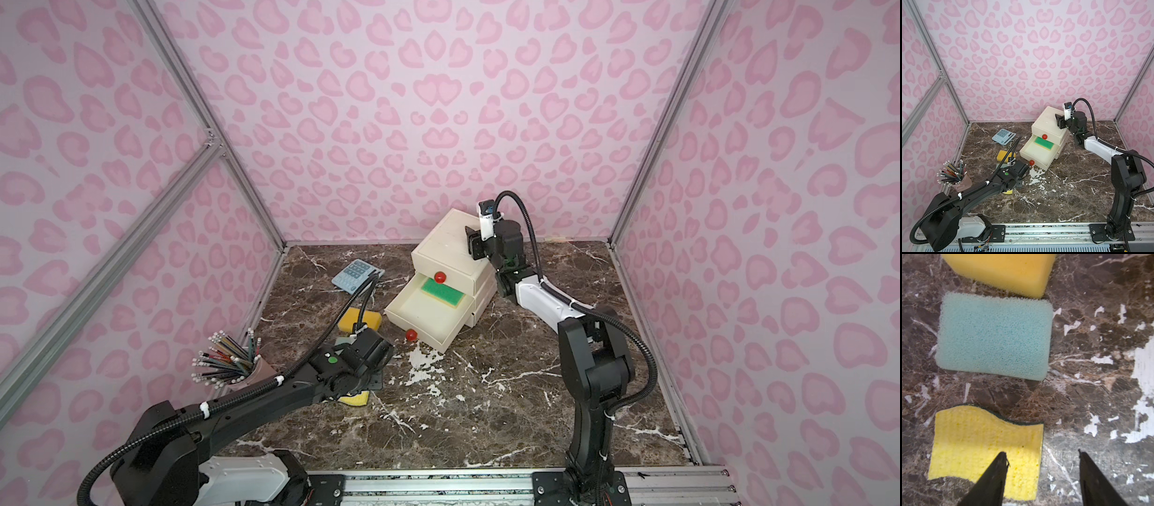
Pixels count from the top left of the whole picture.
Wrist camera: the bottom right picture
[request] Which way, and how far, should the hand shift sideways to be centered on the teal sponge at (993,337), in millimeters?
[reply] left 47
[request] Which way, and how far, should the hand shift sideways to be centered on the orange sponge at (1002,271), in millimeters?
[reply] left 38
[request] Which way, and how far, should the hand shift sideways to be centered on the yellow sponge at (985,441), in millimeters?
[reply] left 56
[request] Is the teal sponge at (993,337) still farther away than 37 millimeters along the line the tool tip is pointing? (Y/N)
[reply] Y
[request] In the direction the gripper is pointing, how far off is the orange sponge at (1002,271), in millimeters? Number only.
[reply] 103
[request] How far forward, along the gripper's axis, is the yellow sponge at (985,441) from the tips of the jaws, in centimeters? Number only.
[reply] 3.6
